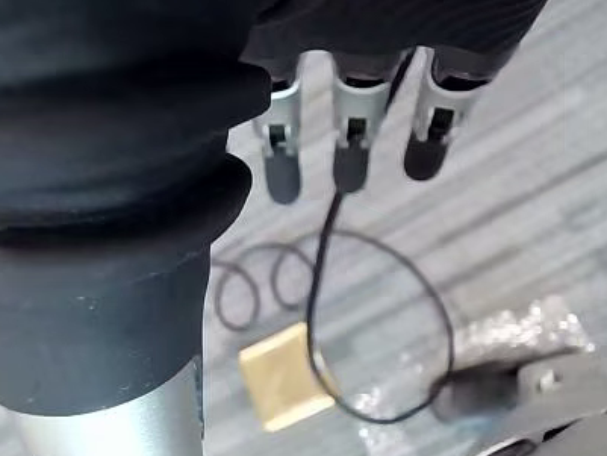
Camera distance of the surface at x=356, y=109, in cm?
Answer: ~15.9 centimetres.
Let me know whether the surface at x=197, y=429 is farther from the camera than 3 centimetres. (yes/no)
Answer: Yes.
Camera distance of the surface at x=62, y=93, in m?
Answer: ~0.043 metres.
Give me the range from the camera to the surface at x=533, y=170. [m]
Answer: ~0.567 metres.
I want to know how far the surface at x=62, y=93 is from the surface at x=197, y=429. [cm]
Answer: ~5.4 centimetres.
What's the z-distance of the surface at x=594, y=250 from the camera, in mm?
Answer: ~535 millimetres.
